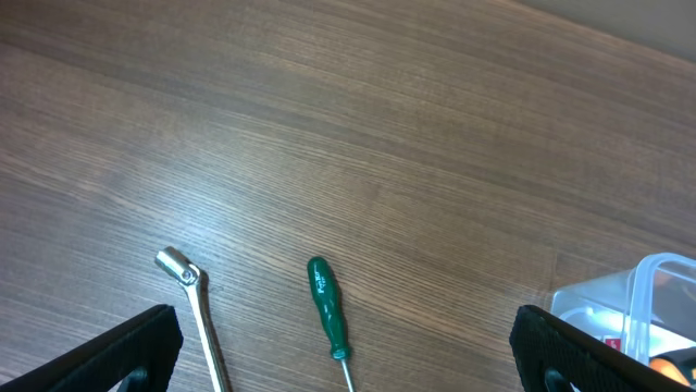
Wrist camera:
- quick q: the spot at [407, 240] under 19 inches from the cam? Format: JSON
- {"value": true}
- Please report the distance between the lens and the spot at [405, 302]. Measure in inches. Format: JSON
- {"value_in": 10.8}
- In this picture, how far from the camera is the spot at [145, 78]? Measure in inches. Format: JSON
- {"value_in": 12.7}
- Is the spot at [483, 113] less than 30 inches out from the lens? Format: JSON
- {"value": true}
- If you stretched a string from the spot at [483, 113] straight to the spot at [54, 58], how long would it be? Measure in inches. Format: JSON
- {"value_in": 16.0}
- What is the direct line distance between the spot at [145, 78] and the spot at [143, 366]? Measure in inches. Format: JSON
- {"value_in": 12.5}
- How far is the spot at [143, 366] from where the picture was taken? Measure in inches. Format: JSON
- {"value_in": 3.2}
